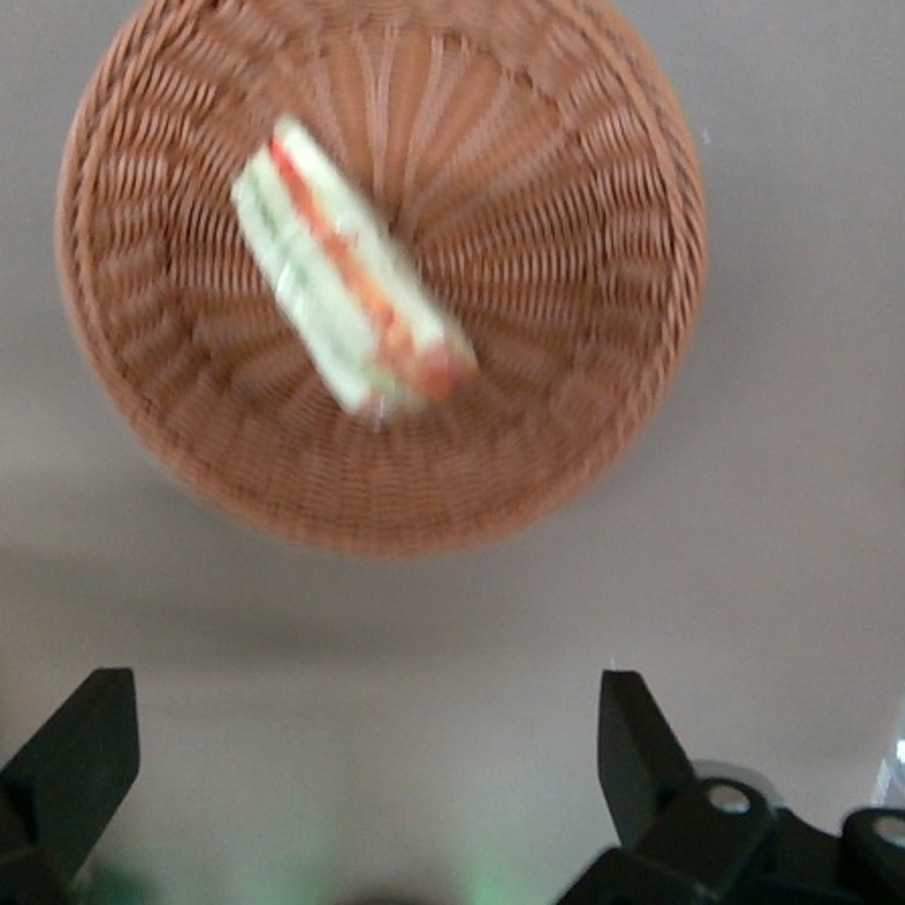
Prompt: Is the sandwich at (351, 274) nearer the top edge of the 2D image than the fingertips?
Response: yes

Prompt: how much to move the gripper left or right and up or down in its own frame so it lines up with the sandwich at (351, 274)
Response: 0.7 inches left, then 3.5 inches up

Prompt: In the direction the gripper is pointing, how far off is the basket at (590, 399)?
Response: approximately 9.7 inches

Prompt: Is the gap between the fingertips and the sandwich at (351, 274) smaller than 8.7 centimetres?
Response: no

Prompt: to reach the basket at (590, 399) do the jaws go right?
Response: yes

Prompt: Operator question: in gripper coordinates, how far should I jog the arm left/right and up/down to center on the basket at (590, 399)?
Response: 3.7 inches right, then 1.1 inches up

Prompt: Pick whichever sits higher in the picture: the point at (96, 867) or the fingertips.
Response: the fingertips

